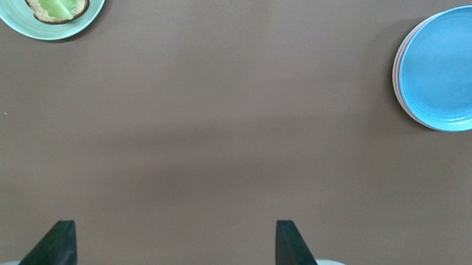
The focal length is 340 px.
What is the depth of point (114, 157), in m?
0.589
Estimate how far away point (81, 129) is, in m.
0.584
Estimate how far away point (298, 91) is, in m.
0.572
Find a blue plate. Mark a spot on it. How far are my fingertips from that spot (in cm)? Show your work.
Where the fingertips would meet: pixel (176, 228), depth: about 16.4 cm
Blue plate: pixel (437, 67), depth: about 55.6 cm
Ahead = object depth - fingertip depth = 55.6 - 16.4 = 39.2 cm
Right of the fingertips: about 40.6 cm
Down from the fingertips: about -11.6 cm
Total distance = sqrt(ahead^2 + right^2 + down^2) = sqrt(39.2^2 + 40.6^2 + (-11.6)^2) = 57.6 cm
